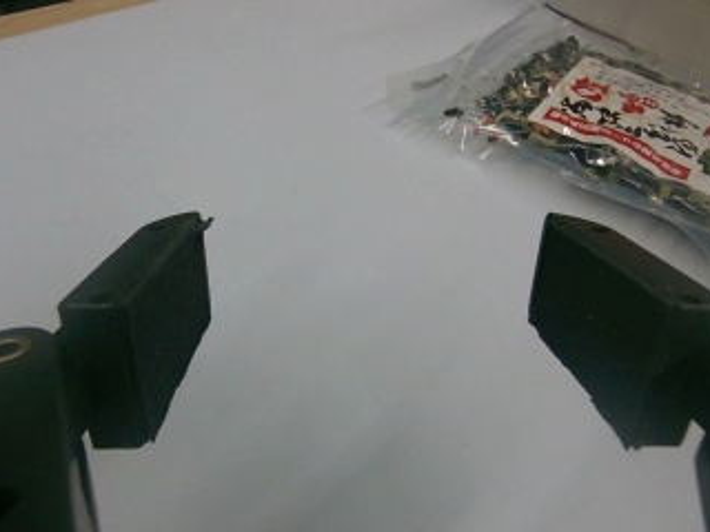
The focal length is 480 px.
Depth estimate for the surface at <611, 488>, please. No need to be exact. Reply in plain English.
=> I'd estimate 0.16 meters.
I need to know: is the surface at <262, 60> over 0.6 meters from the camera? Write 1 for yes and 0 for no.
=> 0
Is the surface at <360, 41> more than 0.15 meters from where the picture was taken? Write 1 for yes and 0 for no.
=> 1
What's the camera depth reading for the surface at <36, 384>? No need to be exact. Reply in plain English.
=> That's 0.06 meters.
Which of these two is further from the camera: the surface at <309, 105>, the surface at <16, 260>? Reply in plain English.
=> The surface at <309, 105> is more distant.
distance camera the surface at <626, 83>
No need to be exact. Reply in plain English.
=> About 0.30 meters from the camera.
